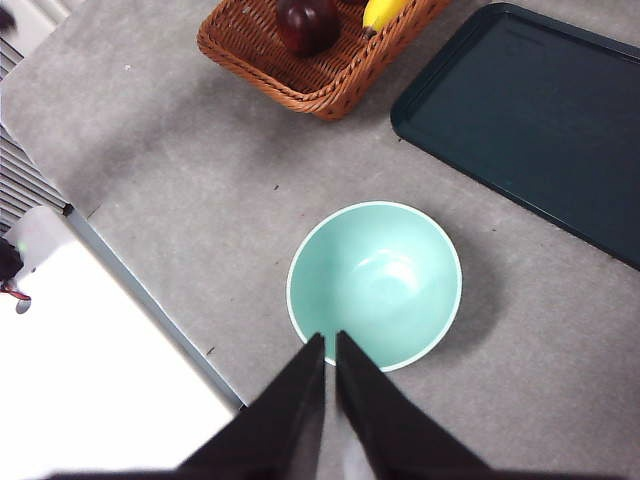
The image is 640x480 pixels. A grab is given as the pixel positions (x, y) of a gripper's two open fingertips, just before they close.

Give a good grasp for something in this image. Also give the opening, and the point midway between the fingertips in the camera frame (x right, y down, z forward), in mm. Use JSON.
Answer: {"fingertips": [[398, 276], [458, 237]], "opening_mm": 52, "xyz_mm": [73, 14, 329]}

